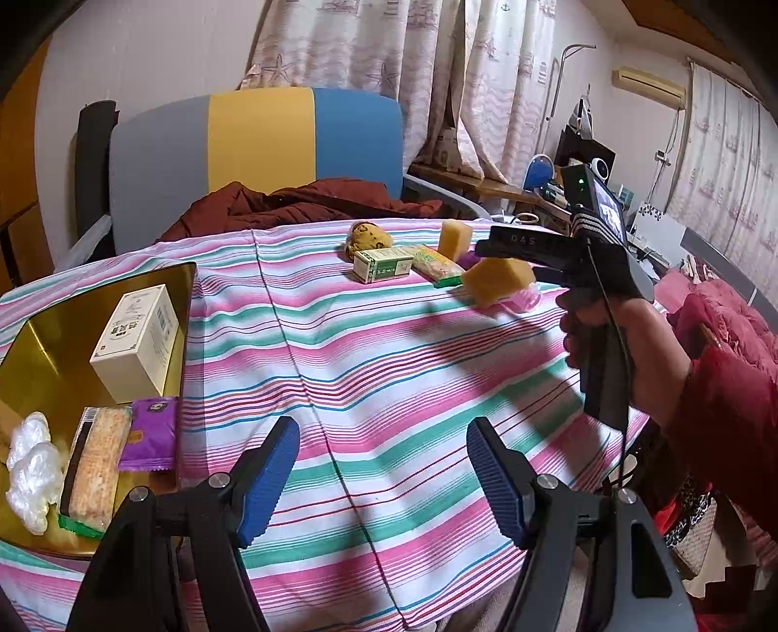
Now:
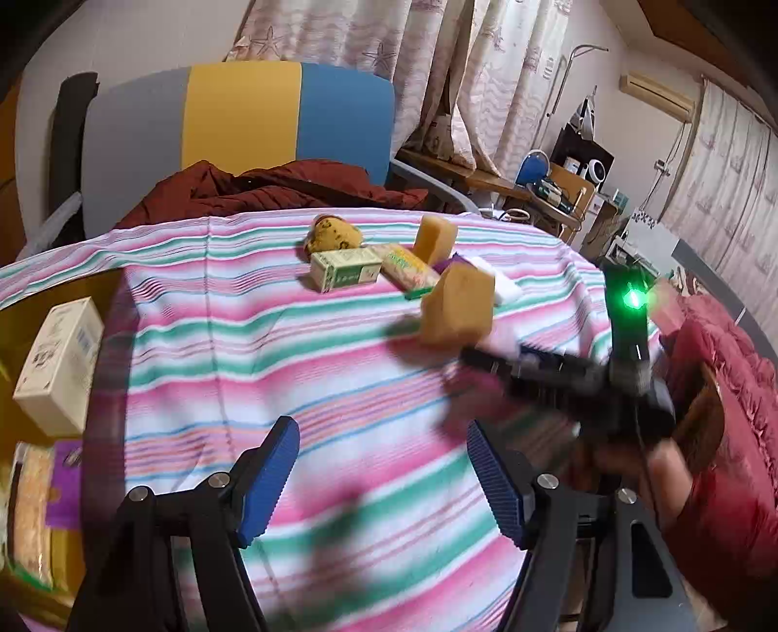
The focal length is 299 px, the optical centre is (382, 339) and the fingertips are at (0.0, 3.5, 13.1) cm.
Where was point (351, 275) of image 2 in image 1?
[389, 268]
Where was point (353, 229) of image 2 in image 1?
[385, 233]
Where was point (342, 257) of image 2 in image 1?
[380, 254]
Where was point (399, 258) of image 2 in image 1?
[426, 255]
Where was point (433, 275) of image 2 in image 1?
[455, 267]
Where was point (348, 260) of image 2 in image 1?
[386, 256]
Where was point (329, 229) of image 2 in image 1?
[366, 233]
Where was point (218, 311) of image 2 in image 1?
[278, 299]
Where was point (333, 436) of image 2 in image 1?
[390, 382]
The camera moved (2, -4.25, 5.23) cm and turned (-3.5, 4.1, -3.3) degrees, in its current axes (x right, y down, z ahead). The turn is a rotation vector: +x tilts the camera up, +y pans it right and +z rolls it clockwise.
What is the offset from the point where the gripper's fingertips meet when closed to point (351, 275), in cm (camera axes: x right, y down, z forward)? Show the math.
Match in image 1: (389, 268)
Lens distortion: small
With the camera's turn undone = (389, 268) rotated by (3.5, -4.1, 3.3) degrees = (372, 248)
Shift in y = 248 - 275 = -27 px
Pixels from centre = 248 - 339 = -91 px
Depth = (focal length * move down - pixels from centre * move ahead) / shift = (299 * (-4.25) - (-91) * 5.23) / (-27) = (-1270.75 - (-475.93)) / (-27) = -794.82 / (-27) = 29.4 cm
Right of the camera = (x - centre x) * depth / focal length = (351 - 382) * 29.4 / 299 = -3.0 cm
Down from the camera = (y - centre y) * depth / focal length = (275 - 339) * 29.4 / 299 = -6.3 cm
From the fingertips = (right, down, depth) - fingertips = (-3.0, -6.3, 29.4) - (0.0, 3.5, 13.1) = (-3.0, -9.8, 16.3) cm
Is that point where the fingertips would close? no
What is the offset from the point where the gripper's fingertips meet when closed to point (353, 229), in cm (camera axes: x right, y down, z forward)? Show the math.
Match in image 1: (385, 233)
Lens distortion: too large to triangulate
Depth ≈ 33.9 cm
Right of the camera ≈ -3.5 cm
Down from the camera ≈ -13.1 cm
From the fingertips = (right, down, depth) - fingertips = (-3.5, -13.1, 33.9) - (0.0, 3.5, 13.1) = (-3.5, -16.6, 20.8) cm
Is that point where the fingertips would close? no
